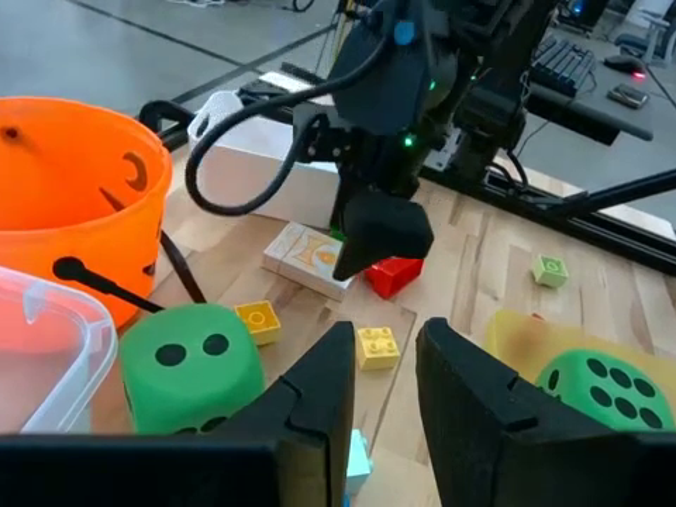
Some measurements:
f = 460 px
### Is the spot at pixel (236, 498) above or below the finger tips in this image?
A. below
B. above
A

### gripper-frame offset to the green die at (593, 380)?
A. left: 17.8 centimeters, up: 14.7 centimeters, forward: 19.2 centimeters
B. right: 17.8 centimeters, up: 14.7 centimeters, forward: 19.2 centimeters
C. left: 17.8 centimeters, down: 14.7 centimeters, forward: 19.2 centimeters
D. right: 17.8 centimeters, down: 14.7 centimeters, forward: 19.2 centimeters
D

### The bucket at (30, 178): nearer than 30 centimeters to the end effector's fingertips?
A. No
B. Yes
A

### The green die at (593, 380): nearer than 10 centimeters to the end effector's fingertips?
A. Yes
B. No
B

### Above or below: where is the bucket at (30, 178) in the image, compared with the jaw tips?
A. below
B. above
B

